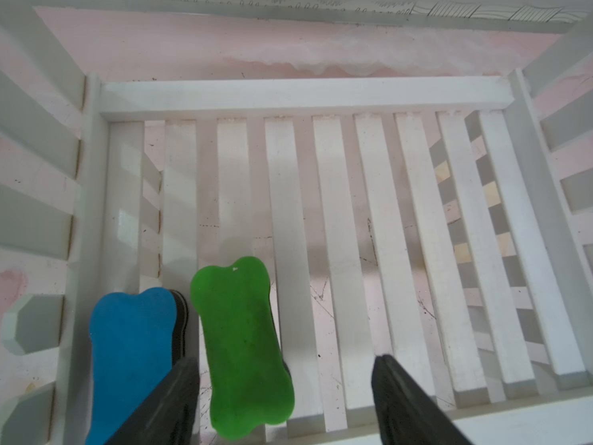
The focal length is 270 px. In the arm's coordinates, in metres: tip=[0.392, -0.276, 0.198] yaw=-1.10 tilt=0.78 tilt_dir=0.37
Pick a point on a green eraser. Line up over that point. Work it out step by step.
Green eraser: at (252, 388)
Spot straight below the gripper: (279, 358)
Offset right in the image ~ -0.012 m
Offset up in the image ~ -0.011 m
Image right, in the arm's axes = (cos(yaw), sin(yaw)) = (cos(-1.10), sin(-1.10)) = (0.454, -0.891)
Image up, in the arm's axes = (-sin(yaw), cos(yaw)) = (0.891, 0.454)
Move = offset right * image right + offset up * image up = -0.012 * (0.454, -0.891) + (-0.011) * (0.891, 0.454) = (-0.015, 0.006) m
Target = tip + move = (0.392, -0.276) + (-0.015, 0.006) = (0.377, -0.270) m
Distance to move = sqrt((-0.015)**2 + 0.006**2) = 0.016 m
Lined up before the move (within 0.02 m)? 0.016 < 0.02, so yes
